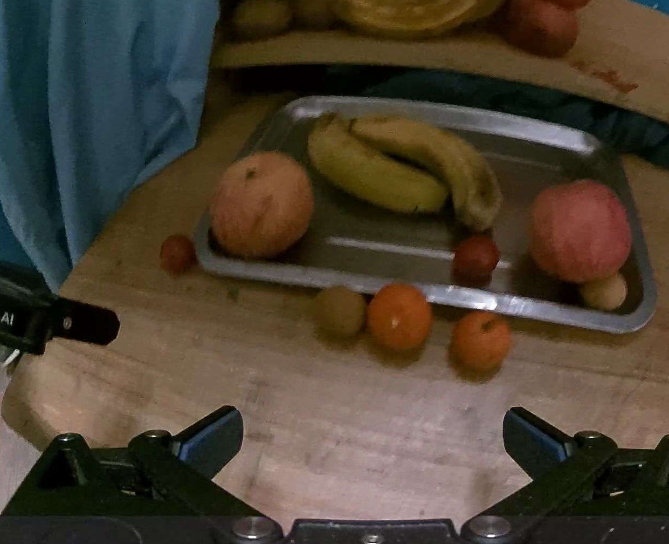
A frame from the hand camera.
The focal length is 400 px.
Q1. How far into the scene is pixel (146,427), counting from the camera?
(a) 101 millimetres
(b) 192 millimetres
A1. (b) 192 millimetres

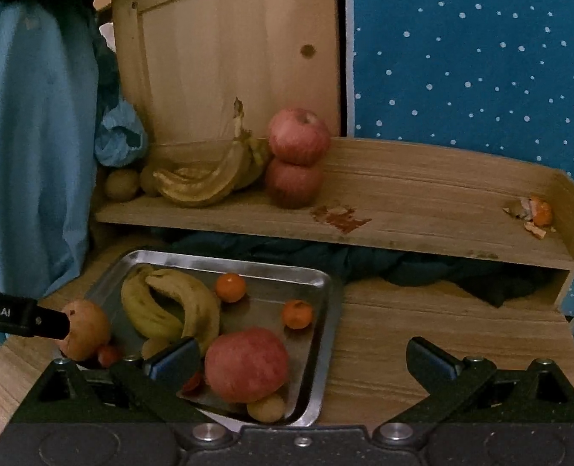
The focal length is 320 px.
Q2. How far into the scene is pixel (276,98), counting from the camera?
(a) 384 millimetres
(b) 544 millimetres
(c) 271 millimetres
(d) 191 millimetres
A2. (a) 384 millimetres

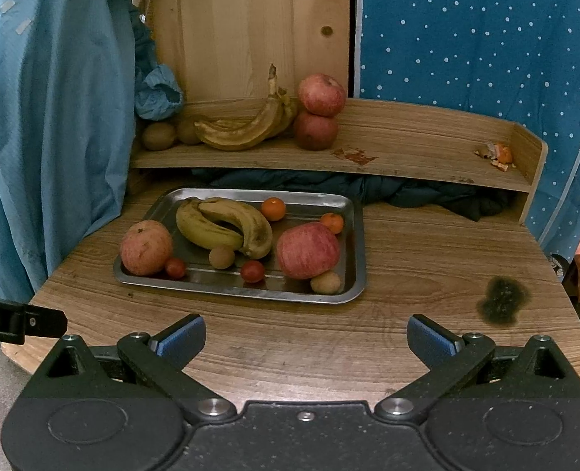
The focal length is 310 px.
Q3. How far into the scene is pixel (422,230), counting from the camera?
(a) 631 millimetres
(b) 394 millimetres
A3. (b) 394 millimetres

